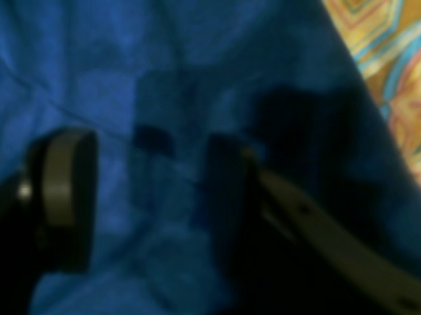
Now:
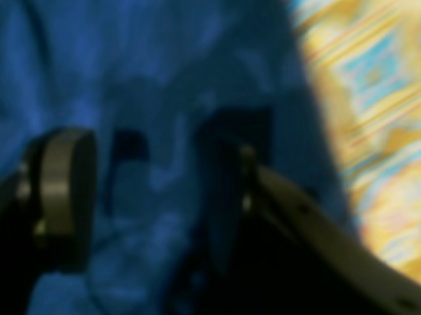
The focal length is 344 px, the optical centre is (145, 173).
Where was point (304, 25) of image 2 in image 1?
out of view
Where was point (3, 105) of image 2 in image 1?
out of view
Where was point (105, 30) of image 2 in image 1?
out of view
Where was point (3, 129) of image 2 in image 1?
out of view
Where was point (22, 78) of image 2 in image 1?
out of view
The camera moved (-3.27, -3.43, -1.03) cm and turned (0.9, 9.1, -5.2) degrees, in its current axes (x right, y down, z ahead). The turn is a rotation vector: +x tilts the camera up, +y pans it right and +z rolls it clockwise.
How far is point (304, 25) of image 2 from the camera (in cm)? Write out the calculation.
Match in image 1: out of view, so can't triangulate
Depth ~ 15.9 cm
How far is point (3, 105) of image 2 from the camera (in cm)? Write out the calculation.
Match in image 1: out of view, so can't triangulate
Depth ~ 16.5 cm
